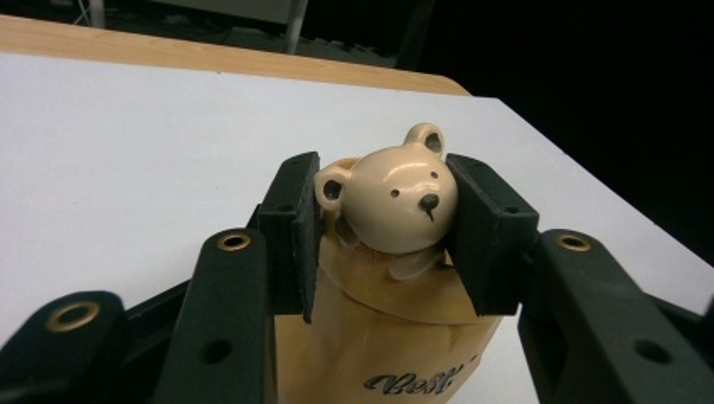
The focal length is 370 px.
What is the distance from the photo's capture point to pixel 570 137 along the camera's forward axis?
0.88 m

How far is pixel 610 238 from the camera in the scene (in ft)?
1.10

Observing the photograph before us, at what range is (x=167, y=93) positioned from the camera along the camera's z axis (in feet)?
0.85

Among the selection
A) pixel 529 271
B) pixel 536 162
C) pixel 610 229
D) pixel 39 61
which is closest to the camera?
pixel 529 271

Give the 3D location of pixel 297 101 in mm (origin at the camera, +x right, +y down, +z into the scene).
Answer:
(-51, -87, 316)

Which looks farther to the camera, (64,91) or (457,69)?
(457,69)

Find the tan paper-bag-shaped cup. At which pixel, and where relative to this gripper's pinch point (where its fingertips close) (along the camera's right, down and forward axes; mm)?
(396, 335), offset (6, 40, -11)

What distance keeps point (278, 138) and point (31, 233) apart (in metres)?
0.15

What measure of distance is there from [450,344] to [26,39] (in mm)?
363

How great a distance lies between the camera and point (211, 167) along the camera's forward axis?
221 mm

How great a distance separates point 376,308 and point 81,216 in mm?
154

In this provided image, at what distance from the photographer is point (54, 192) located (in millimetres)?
172

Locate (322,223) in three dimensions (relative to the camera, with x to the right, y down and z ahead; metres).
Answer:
(-0.009, 0.006, 0.101)

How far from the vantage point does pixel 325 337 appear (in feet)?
0.33

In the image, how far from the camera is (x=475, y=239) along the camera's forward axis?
84 millimetres

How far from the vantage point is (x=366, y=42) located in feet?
8.01

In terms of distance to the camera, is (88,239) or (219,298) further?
(88,239)
